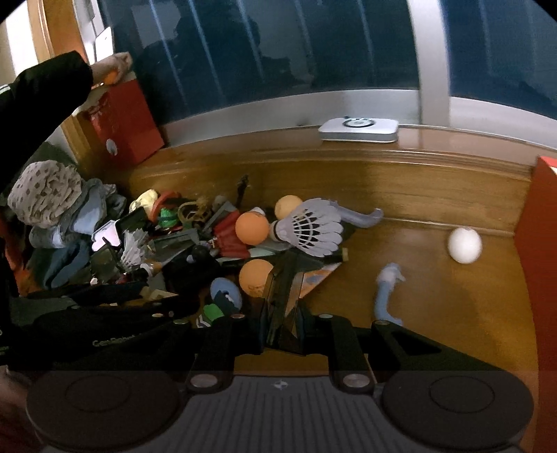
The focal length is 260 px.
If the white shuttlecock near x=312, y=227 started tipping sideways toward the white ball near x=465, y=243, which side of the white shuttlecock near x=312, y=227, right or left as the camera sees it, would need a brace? Right.
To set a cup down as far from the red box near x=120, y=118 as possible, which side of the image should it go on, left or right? Right.
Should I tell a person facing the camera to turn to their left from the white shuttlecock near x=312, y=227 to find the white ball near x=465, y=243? Yes.
